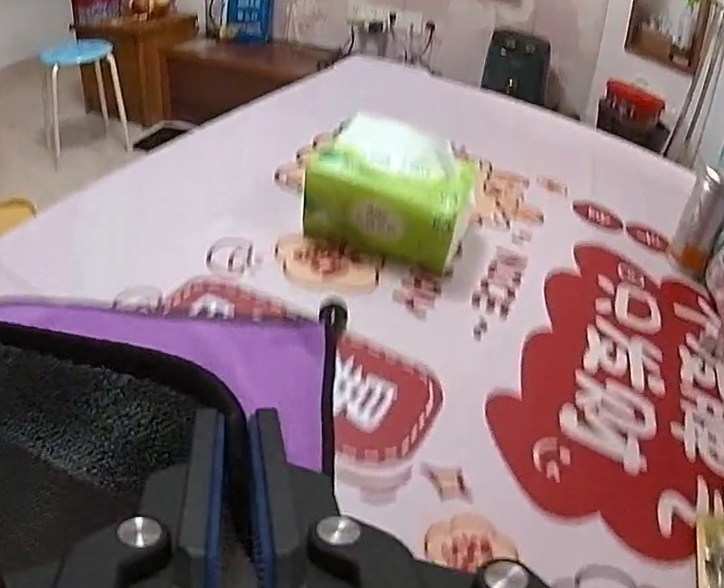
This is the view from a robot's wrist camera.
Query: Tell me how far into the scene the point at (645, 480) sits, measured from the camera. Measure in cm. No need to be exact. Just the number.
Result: 32
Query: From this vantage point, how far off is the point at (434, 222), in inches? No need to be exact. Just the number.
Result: 17
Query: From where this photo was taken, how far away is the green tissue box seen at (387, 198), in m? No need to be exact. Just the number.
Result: 0.44
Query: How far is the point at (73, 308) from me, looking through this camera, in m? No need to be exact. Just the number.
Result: 0.36
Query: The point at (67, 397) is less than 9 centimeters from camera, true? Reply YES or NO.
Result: NO.
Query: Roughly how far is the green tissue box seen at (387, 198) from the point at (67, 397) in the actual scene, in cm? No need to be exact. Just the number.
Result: 34
